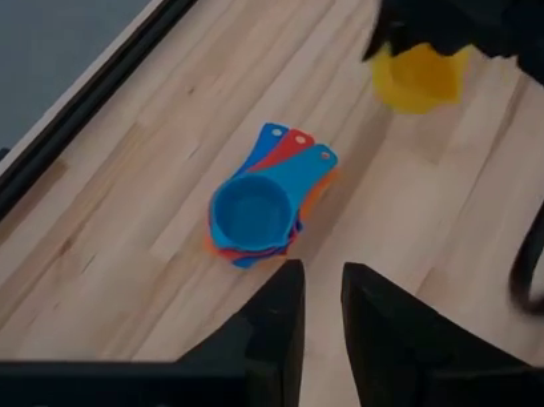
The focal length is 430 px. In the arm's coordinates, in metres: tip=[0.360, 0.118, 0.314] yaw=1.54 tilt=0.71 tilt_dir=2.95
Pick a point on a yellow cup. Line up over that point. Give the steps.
Yellow cup: at (418, 77)
Spot straight below the gripper: (256, 345)
Error right in the picture ≈ 0.093 m
Error up in the picture ≈ 0.163 m
Picture right, in the arm's axes = (cos(yaw), sin(yaw)) = (cos(1.54), sin(1.54)) = (0.031, 1.000)
Picture up, in the arm's axes = (-sin(yaw), cos(yaw)) = (-1.000, 0.031)
Move = error right × picture right + error up × picture up = 0.093 × (0.031, 1.000) + 0.163 × (-1.000, 0.031) = (-0.160, 0.098) m
Goal = tip + move = (0.360, 0.118) + (-0.160, 0.098) = (0.200, 0.216) m
Length of the move = √((-0.160)² + 0.098²) = 0.188 m
Already lined up (within 0.02 m)? 0.188 ≥ 0.02, so no
